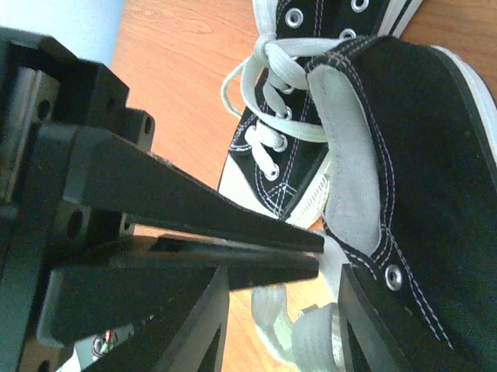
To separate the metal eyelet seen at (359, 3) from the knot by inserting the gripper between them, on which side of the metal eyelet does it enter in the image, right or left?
left

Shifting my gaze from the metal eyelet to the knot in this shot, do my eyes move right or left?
left

